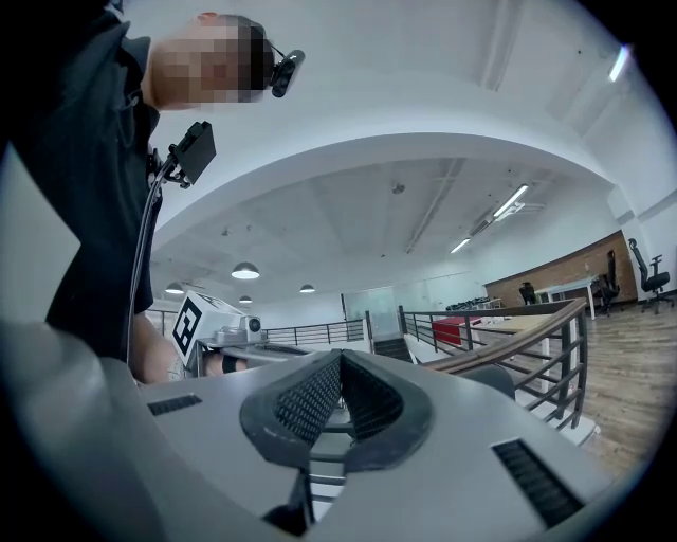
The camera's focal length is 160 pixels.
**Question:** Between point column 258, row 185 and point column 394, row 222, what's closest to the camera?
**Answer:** Closer: point column 258, row 185

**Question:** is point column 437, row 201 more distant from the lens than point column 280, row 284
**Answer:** No

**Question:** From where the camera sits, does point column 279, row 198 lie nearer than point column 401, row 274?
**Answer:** Yes

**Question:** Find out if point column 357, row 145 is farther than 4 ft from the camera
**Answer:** No

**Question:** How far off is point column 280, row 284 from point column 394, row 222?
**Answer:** 17.2 ft

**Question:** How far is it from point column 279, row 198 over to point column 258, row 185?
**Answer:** Roughly 6.9 ft in a straight line.

